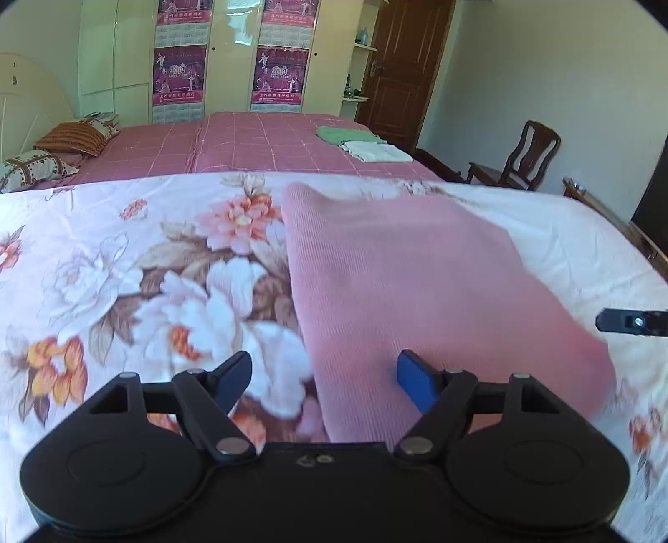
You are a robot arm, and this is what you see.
How far does the spot at (158,260) sit from the spot at (442,97), in millimeters? Digits only.
3469
Say which is more distant from the camera: the spot at (529,227) or the spot at (158,260).
spot at (529,227)
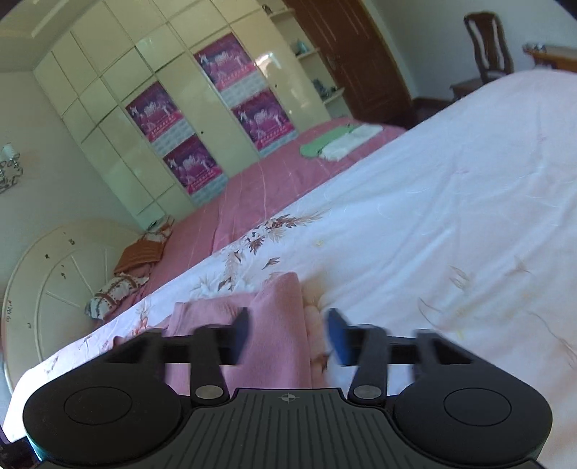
How far does the spot at (479,244) sit from the spot at (228,354), in millimeters? Digits only.
198
Say which is more distant from the camera: the spot at (393,154) or the spot at (504,321).
spot at (393,154)
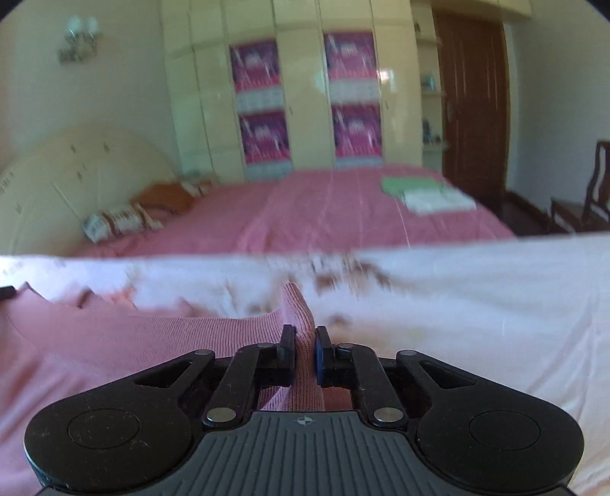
How far does the spot at (343,271) sit from the spot at (183,169), in millimeters? Digits only.
2458
Say which is more distant from the camera: the spot at (225,96) or the spot at (471,178).
spot at (471,178)
